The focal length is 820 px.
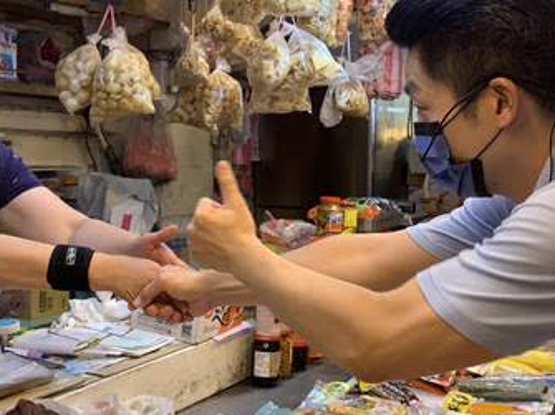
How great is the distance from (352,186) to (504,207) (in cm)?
433

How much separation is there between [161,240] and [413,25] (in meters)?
1.05

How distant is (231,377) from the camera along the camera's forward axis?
8.22ft

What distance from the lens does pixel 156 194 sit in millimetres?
5014

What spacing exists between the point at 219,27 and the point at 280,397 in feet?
5.80

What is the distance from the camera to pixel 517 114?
52.6 inches

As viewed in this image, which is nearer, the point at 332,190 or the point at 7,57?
the point at 7,57

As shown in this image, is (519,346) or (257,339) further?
(257,339)

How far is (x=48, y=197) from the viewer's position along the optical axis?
2.47 metres

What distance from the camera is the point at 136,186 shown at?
15.0 ft

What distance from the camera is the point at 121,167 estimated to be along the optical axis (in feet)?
16.2

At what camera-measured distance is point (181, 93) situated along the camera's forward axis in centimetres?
375

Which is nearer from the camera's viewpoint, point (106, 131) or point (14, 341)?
point (14, 341)

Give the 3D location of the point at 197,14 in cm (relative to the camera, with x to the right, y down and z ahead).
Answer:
(-34, -82, 341)

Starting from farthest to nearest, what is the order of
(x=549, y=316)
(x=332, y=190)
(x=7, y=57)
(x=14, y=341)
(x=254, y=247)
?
(x=332, y=190)
(x=7, y=57)
(x=14, y=341)
(x=254, y=247)
(x=549, y=316)

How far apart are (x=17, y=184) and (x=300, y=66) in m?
1.59

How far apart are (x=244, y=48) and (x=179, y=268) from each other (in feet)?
5.99

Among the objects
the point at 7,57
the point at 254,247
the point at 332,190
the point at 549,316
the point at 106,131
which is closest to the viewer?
the point at 549,316

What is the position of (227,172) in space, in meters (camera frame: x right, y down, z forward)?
(-0.09, -0.06, 1.43)

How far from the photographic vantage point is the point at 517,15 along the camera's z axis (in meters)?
1.29

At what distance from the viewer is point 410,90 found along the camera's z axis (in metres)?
1.46

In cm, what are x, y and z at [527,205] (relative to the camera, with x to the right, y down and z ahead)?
(35, 0, 115)

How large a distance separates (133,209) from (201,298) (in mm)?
2601
